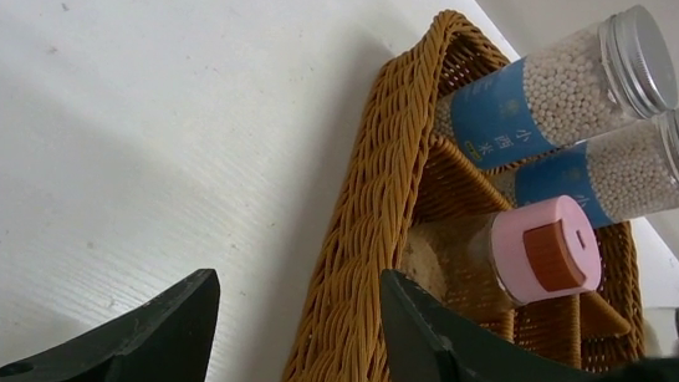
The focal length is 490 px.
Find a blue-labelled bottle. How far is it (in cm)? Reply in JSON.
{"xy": [605, 79], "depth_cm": 24.6}
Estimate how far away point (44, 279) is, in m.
0.184
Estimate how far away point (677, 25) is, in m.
0.496
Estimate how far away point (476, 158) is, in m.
0.314
